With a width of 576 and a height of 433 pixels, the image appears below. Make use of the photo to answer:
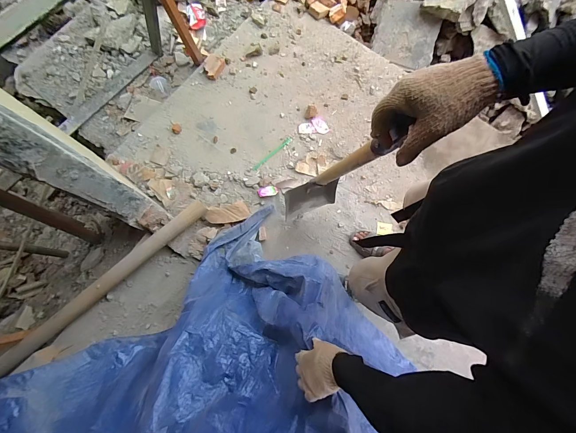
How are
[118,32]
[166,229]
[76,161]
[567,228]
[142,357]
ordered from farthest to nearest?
[118,32] → [166,229] → [142,357] → [76,161] → [567,228]

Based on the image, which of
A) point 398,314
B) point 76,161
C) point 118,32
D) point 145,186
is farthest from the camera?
point 118,32

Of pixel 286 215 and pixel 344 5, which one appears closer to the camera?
pixel 286 215

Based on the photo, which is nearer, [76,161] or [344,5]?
[76,161]

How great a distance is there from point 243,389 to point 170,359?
0.230 meters

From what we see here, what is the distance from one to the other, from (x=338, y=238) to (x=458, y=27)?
4.461 ft

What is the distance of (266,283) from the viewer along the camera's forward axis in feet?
3.590

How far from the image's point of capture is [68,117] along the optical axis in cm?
163.4

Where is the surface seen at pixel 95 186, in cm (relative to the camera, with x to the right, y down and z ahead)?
(-63.5, -9.7, 96.7)

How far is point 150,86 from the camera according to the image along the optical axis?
1.733m

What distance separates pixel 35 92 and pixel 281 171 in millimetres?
1555

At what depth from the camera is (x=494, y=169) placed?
0.332 metres

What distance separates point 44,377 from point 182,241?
0.642 metres

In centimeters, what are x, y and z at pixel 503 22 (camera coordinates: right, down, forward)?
(110.6, -99.6, 150.8)

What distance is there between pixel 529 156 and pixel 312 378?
1.825 feet

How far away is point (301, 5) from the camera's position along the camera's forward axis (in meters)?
1.750

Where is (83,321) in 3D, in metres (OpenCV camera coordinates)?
(-0.916, 0.470, 1.317)

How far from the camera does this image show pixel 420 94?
33.9 cm

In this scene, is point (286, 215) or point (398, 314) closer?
point (398, 314)

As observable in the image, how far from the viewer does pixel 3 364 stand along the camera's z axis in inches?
49.85

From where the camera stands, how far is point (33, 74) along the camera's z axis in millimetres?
1735

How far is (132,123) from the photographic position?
166.9cm

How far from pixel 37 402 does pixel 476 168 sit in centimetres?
119.9
